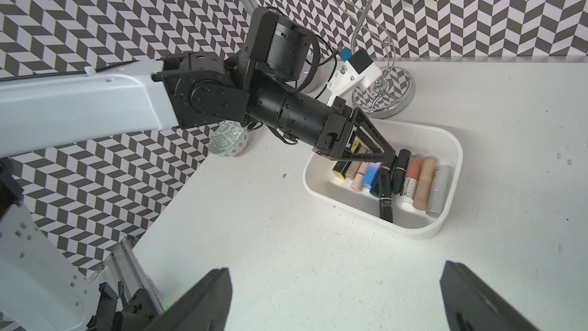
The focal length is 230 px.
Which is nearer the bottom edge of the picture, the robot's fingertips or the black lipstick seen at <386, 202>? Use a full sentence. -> The robot's fingertips are nearer the bottom of the picture than the black lipstick seen at <386, 202>.
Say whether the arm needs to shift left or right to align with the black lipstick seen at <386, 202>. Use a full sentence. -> With the gripper as reference, the black lipstick seen at <386, 202> sits to the right.
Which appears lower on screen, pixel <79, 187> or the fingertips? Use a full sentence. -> The fingertips are lower in the picture.
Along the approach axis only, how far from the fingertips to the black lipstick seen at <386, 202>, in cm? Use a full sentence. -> Along where the gripper points, the separation between its tips and the black lipstick seen at <386, 202> is 23.3 centimeters.
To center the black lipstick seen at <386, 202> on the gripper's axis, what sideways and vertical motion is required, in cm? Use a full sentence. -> It's 10.0 centimeters to the right and 16.0 centimeters down in the gripper's frame.
